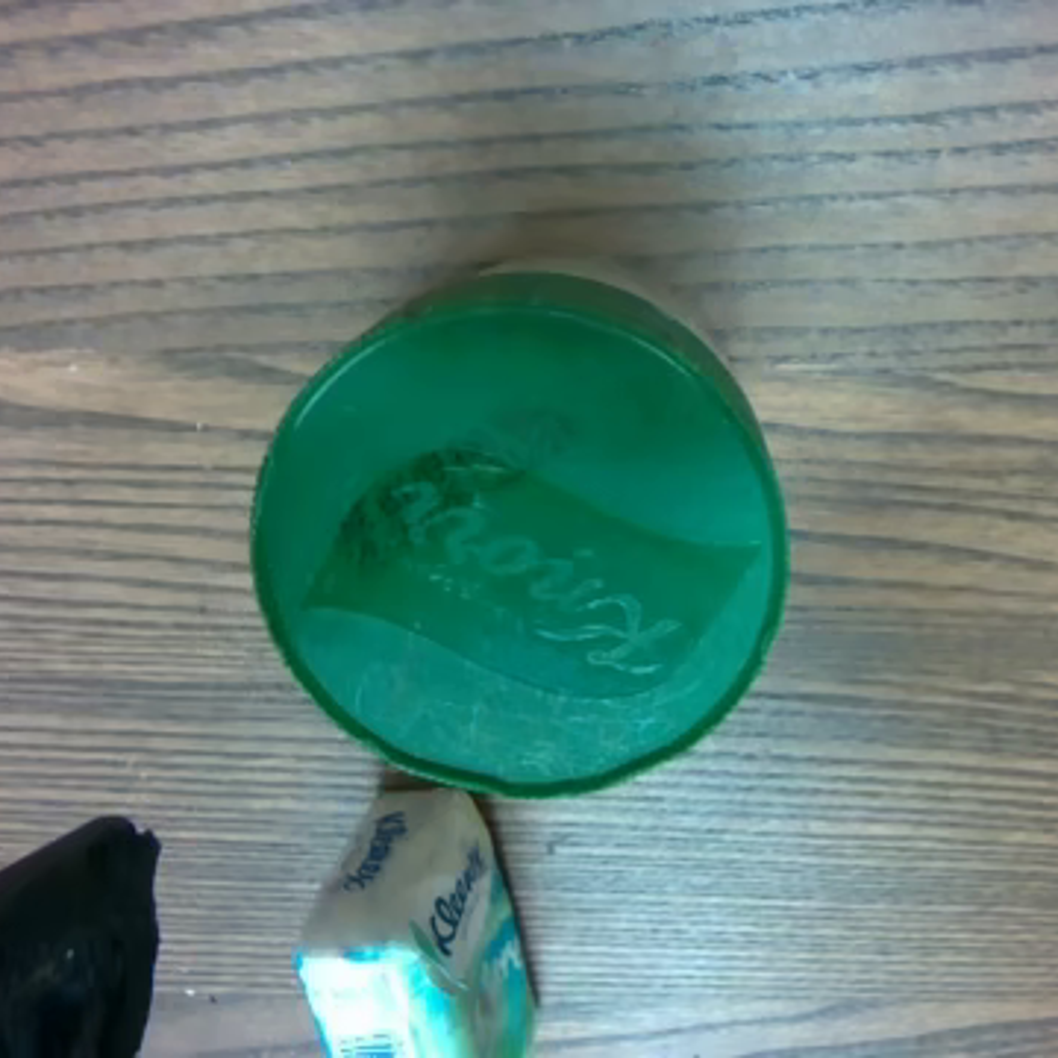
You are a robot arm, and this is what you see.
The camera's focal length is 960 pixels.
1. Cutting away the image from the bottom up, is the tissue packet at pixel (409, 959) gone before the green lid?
yes
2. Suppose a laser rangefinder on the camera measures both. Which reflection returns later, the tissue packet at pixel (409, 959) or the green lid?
the tissue packet
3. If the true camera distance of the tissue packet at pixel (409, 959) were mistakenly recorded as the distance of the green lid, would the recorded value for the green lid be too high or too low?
too high
